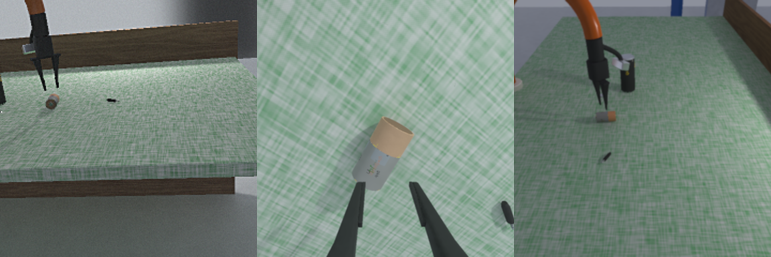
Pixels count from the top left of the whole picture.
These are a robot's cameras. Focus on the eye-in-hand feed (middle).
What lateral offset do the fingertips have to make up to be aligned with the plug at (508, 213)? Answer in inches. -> Right: 5.8 inches
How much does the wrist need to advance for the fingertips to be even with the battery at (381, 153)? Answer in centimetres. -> Approx. 2.3 centimetres
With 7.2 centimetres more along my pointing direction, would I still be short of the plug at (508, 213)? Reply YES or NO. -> NO
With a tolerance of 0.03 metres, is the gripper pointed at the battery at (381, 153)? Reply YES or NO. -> YES
